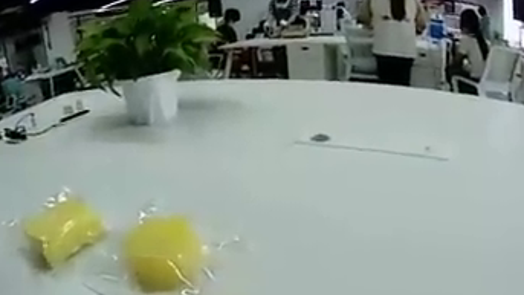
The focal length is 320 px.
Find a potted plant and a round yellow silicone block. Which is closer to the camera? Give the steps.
Potted plant: pixel (156, 34), depth ≈ 70.9 cm
Round yellow silicone block: pixel (164, 248), depth ≈ 30.1 cm
Compare the depths: 30.1 < 70.9
Closer to the camera: round yellow silicone block
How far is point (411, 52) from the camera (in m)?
2.161
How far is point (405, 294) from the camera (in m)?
0.251
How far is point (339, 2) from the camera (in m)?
5.386
